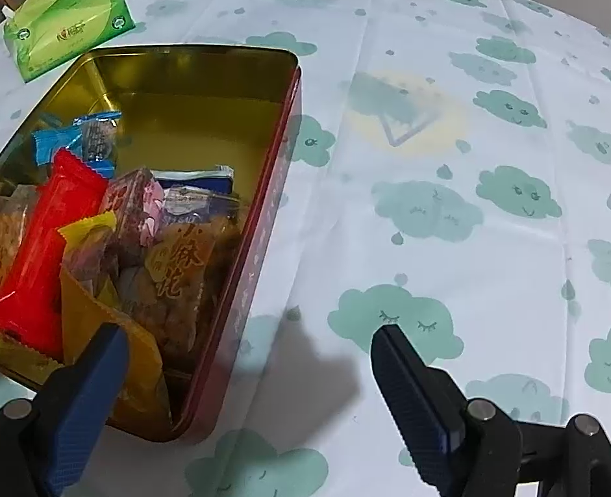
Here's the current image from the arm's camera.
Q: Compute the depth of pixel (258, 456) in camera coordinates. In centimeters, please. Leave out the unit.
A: 17.0
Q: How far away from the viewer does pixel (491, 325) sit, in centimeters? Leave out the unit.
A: 20.2
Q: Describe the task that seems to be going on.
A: A gripper seems to be picking up snacks from a tin or putting them into it.
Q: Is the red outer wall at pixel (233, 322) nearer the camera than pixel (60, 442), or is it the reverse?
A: pixel (60, 442)
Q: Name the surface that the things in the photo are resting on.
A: A white tablecloth with green clouds
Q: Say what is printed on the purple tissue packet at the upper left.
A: The packet is green, not purple
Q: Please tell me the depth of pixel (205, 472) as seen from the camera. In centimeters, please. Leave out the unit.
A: 16.4
